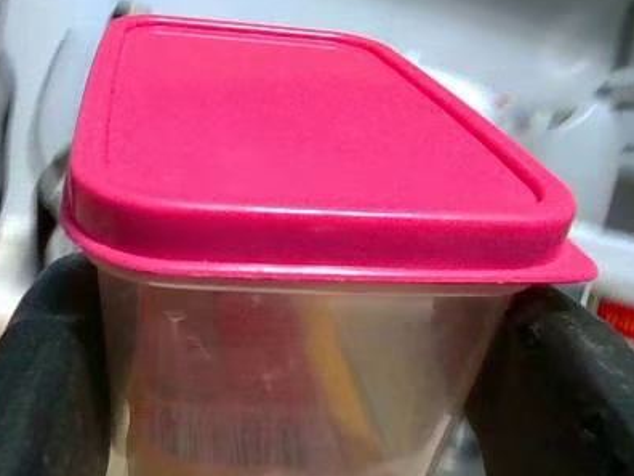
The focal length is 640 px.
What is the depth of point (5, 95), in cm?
56.2
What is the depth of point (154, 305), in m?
0.07
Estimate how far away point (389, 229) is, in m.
0.07
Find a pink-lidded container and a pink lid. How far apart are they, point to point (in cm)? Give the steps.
Pink-lidded container: at (311, 233), depth ≈ 6.7 cm
Pink lid: at (244, 153), depth ≈ 8.0 cm
Difference in the image plane ≈ 1.2 cm
Depth difference = 8.0 − 6.7 = 1.3 cm
Distance = √(difference in the image plane² + depth difference²) = √(1.2² + 1.3²) = 1.8 cm
